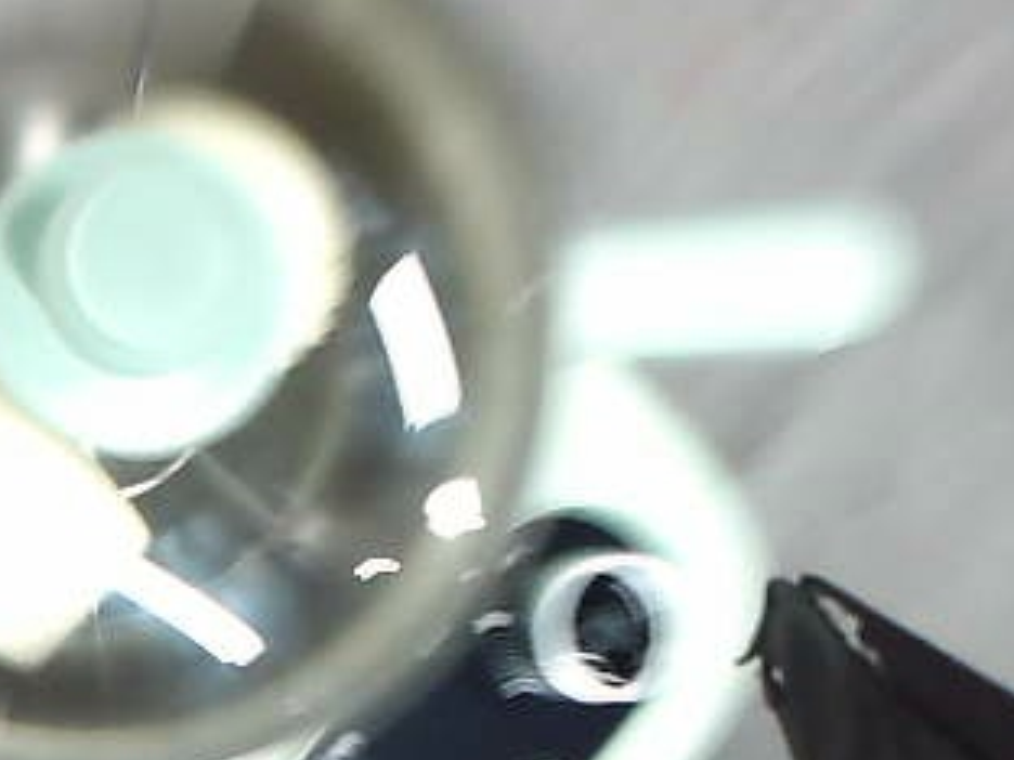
After spinning the image half a turn, is the lid on the right-hand side?
yes

If this photo were rotated 90 degrees counterclockwise, would the lid be above or below the knob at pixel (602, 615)?
below

Is it correct to say that the lid sits nearer to the camera than the knob?
yes

With only a small cloth at hand, which would be easier to cover completely, the knob or the lid?
the knob

Is the statement that the knob outsizes the lid in real life untrue?
yes

